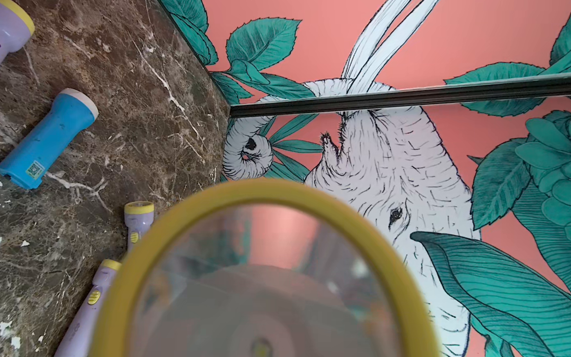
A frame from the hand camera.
**Question:** What's the depth of the surface at 162,136 in this frame? In centimeters, please. Round it. Tell me briefly.
**Answer:** Its depth is about 53 cm.

**Question:** camera to the surface at 229,138 distance pls
In centimeters, please. Round it. Tell me briefly.
**Answer:** I'd estimate 93 cm.

**Question:** The surface at 119,114 or the surface at 248,10, farther from camera? Tell me briefly.
**Answer:** The surface at 248,10 is farther.

**Question:** depth of the surface at 129,239
In centimeters, please. Round it. Tell me briefly.
**Answer:** Close to 43 cm.

**Question:** Looking at this photo, what's the depth of the surface at 290,356? In centimeters, please. Round it. Tell me briefly.
**Answer:** Maybe 7 cm.

